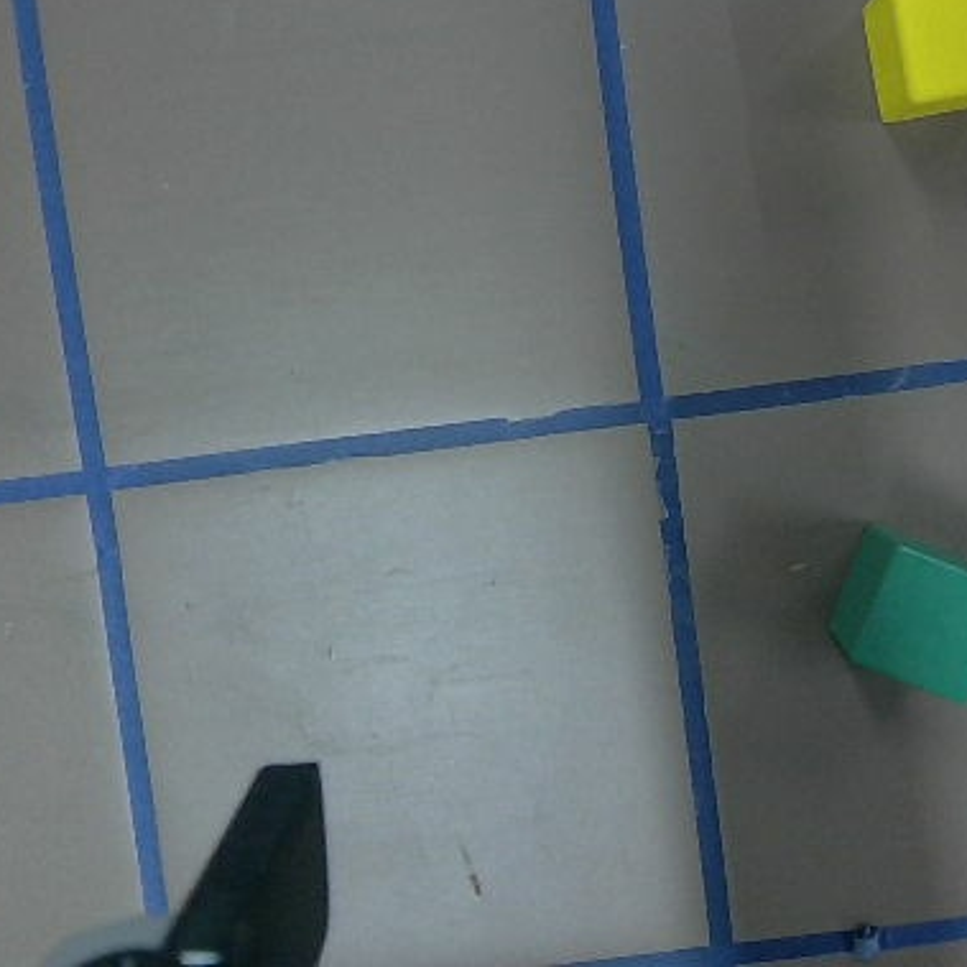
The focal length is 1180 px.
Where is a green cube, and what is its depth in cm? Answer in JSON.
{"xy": [919, 616], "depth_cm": 45.4}
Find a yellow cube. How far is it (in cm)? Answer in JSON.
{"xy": [947, 29], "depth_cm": 44.7}
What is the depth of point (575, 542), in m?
0.505
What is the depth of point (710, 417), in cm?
50.3
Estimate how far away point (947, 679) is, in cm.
45.5
